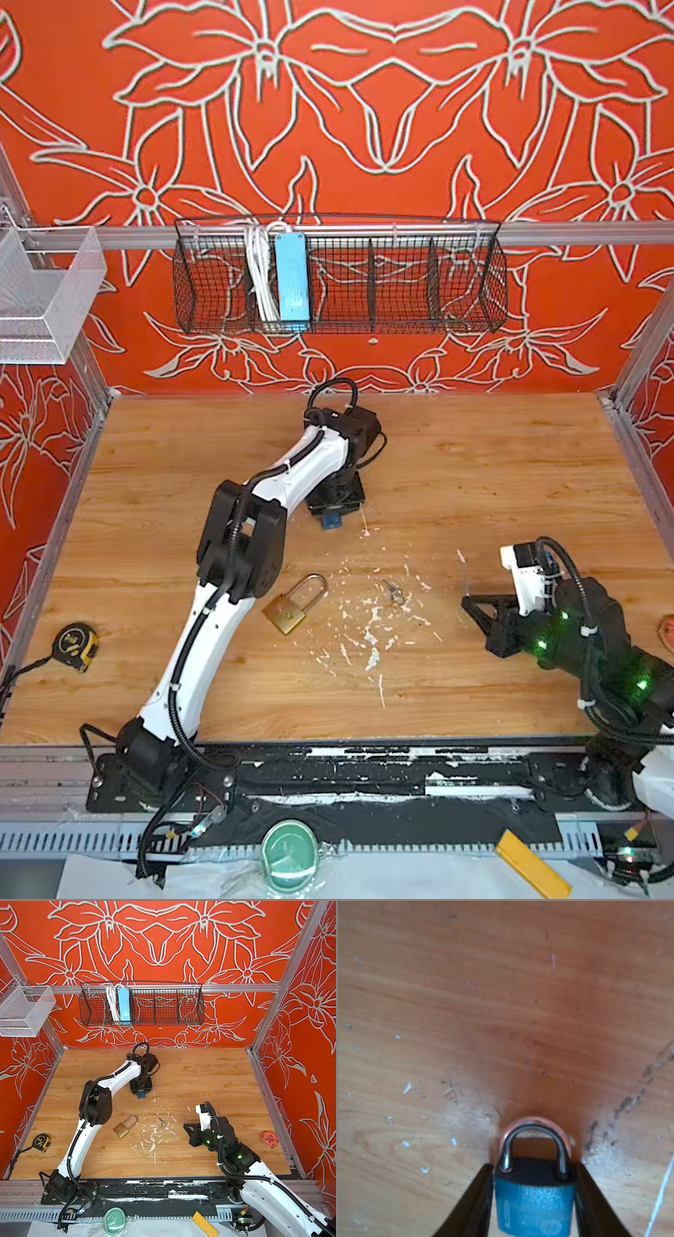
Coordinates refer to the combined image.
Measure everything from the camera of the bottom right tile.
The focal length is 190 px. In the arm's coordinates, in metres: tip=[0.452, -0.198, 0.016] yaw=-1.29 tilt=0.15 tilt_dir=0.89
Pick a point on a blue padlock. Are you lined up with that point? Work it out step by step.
Blue padlock: pixel (534, 1205)
Going straight down, the gripper lands at: (529, 1174)
Gap right in the image ≈ 0.003 m
Gap up in the image ≈ -0.004 m
Image right, in the arm's axes = (cos(yaw), sin(yaw)) = (cos(-1.29), sin(-1.29)) = (0.277, -0.961)
Image up, in the arm's axes = (-sin(yaw), cos(yaw)) = (0.961, 0.277)
Move = gap right · image right + gap up · image up = 0.003 · (0.277, -0.961) + (-0.004) · (0.961, 0.277) = (-0.003, -0.004) m
Goal = tip + move = (0.452, -0.198) + (-0.003, -0.004) = (0.449, -0.202) m
Length of the move = √((-0.003)² + (-0.004)²) = 0.005 m
Lined up (within 0.02 m)? 0.005 < 0.02, so yes
